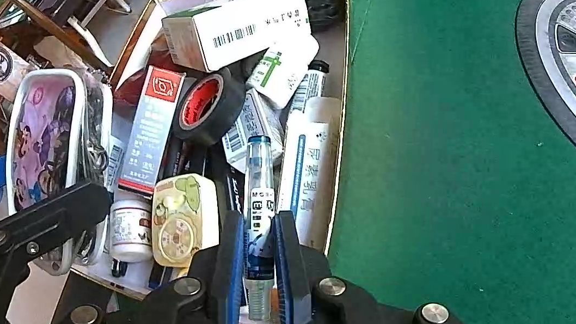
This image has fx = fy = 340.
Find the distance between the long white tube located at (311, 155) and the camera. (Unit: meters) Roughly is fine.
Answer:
Estimated at 0.21 meters.
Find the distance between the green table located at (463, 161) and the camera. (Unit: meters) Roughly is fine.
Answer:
Estimated at 0.19 meters.
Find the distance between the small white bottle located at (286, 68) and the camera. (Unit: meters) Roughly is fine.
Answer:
Estimated at 0.22 meters.
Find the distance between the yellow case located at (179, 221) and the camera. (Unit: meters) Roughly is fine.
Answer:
Estimated at 0.21 meters.
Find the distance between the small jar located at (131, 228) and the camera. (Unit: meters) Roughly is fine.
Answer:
Estimated at 0.22 meters.
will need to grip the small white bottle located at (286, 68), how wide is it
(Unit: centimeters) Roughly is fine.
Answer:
roughly 3 centimeters
